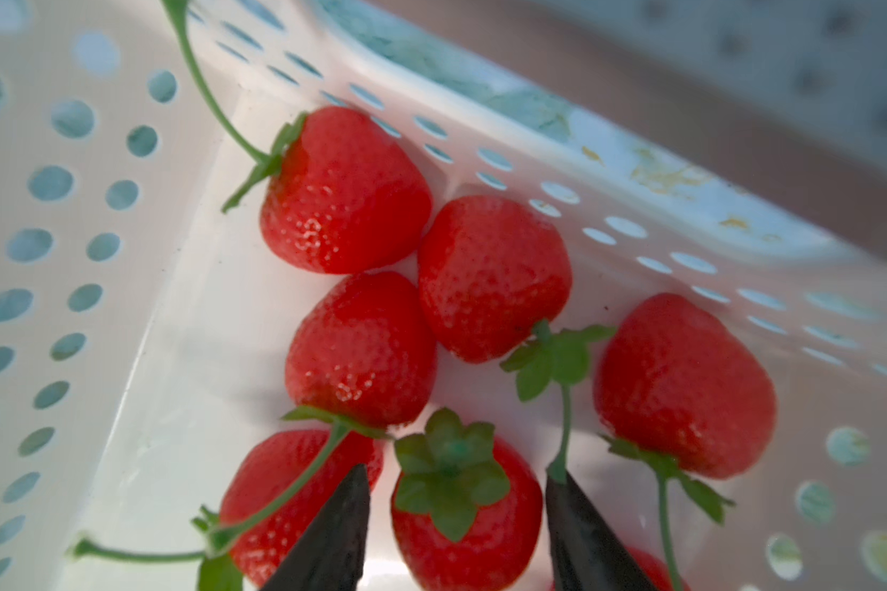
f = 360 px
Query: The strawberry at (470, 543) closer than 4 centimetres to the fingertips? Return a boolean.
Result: True
